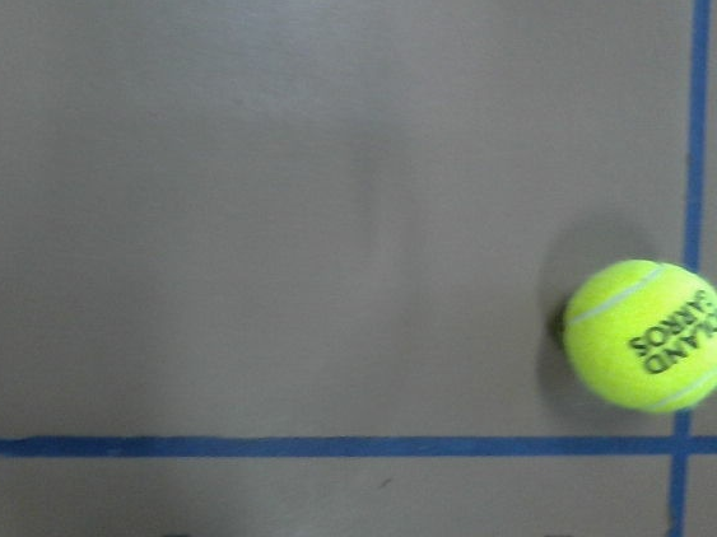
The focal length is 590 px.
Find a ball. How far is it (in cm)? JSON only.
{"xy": [638, 336], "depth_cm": 24.1}
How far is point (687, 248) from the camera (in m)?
0.31
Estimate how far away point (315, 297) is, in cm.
28.2
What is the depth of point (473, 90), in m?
0.29
